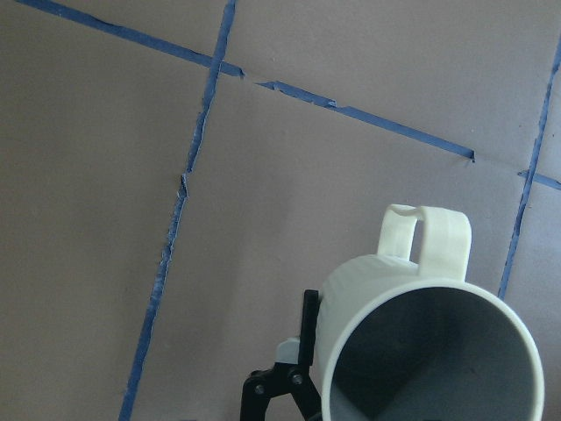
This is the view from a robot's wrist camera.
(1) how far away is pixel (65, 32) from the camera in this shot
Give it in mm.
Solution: Its depth is about 341 mm.
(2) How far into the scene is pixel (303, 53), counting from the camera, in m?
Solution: About 0.403 m.
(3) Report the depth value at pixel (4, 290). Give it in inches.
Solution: Approximately 13.3 in.
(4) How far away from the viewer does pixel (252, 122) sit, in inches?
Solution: 15.4 in, roughly.
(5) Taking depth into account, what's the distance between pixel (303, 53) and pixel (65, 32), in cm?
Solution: It's about 21.3 cm.
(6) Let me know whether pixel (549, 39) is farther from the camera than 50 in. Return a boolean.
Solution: False
